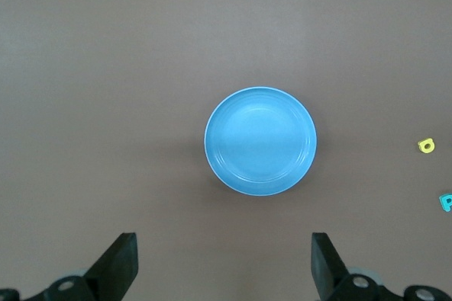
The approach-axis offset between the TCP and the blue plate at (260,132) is 376 millimetres.
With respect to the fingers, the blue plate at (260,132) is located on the right.
